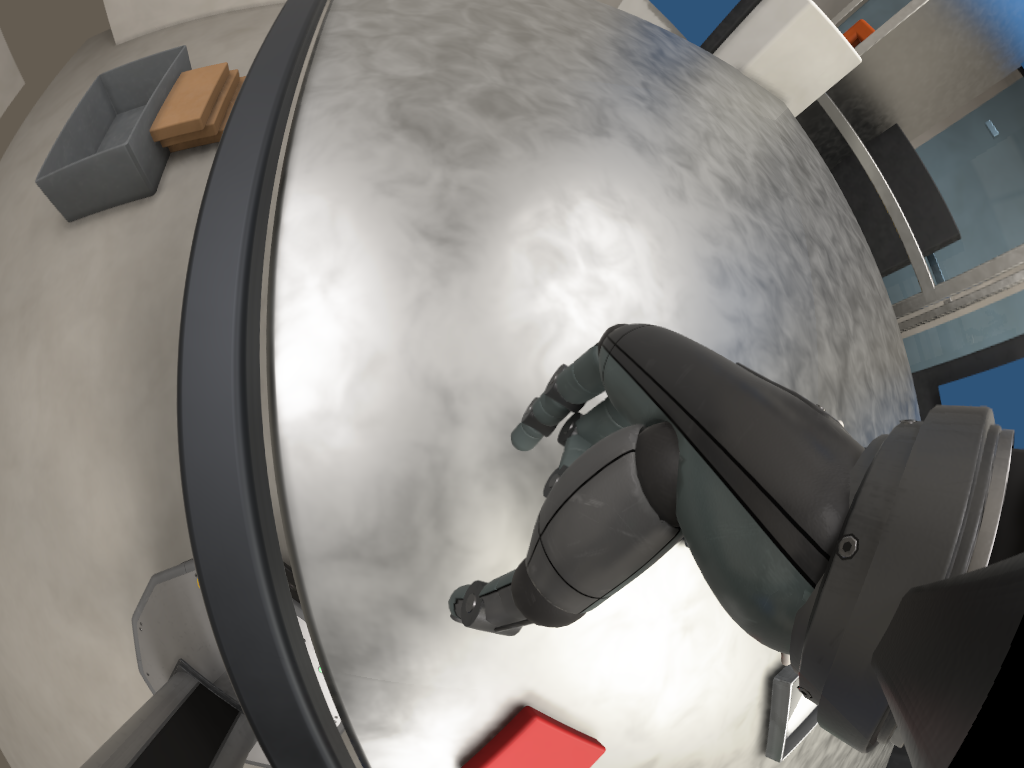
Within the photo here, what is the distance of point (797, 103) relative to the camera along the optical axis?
2.858 feet

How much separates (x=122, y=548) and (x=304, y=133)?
1.286 meters

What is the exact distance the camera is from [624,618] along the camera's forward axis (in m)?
0.270

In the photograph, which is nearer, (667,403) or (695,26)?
(667,403)

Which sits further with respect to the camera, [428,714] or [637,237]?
[637,237]

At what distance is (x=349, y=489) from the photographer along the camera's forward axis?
233 millimetres

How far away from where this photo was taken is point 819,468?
0.051 metres

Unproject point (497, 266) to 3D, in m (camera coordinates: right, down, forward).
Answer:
(-0.012, -0.096, 0.308)

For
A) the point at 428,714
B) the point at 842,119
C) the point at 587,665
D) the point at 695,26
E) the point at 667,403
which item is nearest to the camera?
the point at 667,403

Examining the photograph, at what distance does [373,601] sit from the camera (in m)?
0.219

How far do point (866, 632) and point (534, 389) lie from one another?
26.8 cm

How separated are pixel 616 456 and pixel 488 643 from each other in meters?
0.226

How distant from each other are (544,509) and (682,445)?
0.138 ft

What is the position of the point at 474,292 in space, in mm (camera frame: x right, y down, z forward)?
(-29, -71, 296)

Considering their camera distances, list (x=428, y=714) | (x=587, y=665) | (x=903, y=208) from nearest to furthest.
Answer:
(x=428, y=714), (x=587, y=665), (x=903, y=208)

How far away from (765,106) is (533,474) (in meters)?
1.208

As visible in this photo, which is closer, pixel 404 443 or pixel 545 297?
pixel 404 443

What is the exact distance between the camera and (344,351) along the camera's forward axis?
253mm

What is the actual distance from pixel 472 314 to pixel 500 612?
217 mm

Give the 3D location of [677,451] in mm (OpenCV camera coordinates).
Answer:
(37, 15, 80)

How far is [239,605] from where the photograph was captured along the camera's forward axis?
0.154m

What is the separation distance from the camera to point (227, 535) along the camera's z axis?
0.163m

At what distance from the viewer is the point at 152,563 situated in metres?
0.709
